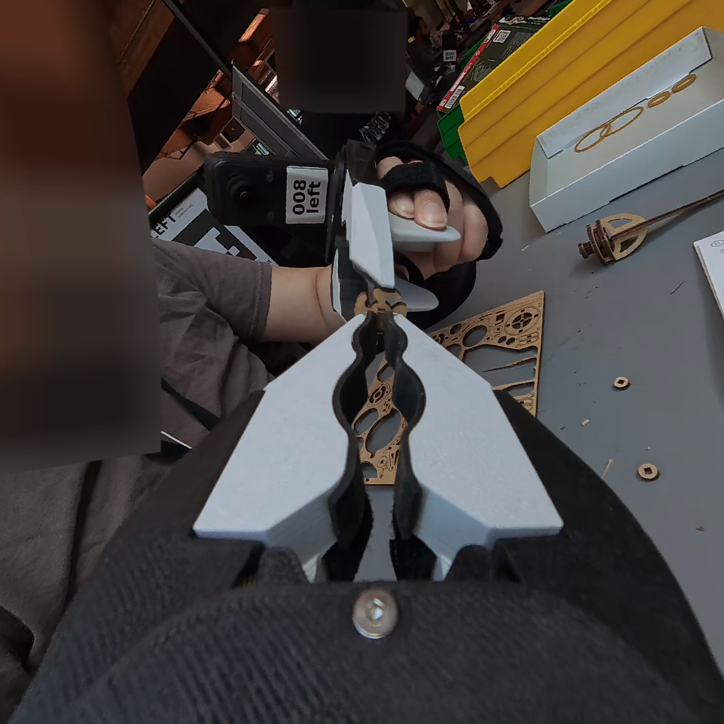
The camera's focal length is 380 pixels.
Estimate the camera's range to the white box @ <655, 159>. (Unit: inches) It's roughly 11.2 in from the lens.
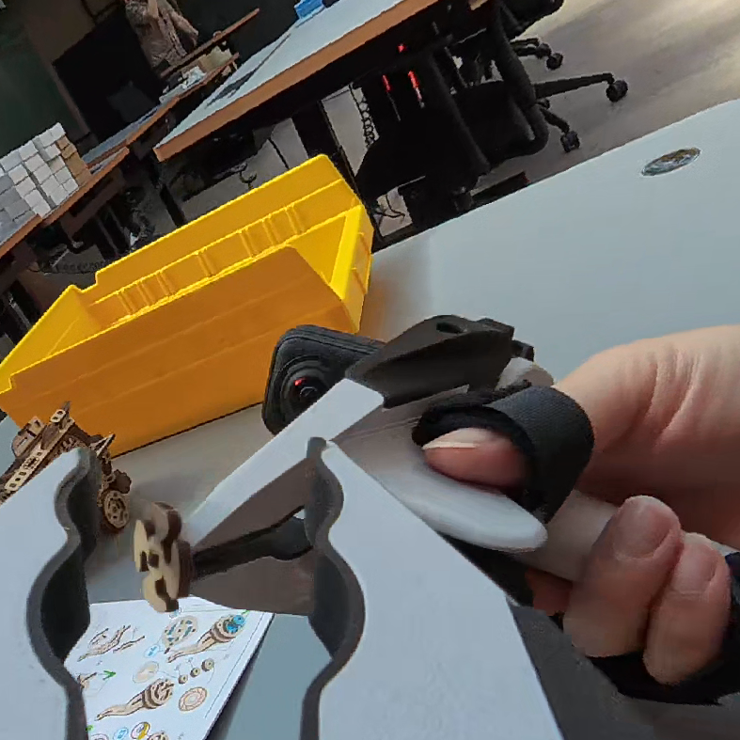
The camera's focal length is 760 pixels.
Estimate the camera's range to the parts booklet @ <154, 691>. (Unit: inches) It's roughly 12.9 in from the lens.
